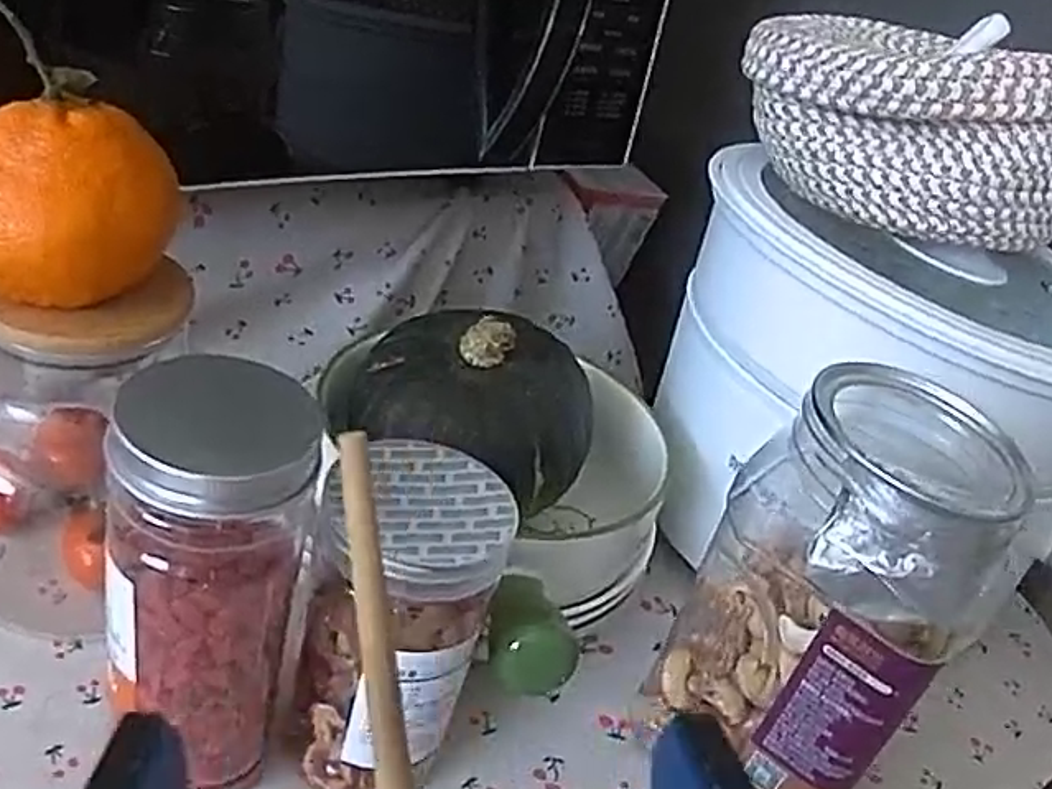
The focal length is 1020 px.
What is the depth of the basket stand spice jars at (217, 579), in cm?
28.5
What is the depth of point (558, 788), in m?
0.367
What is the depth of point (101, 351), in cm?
32.8
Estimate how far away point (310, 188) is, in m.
0.536
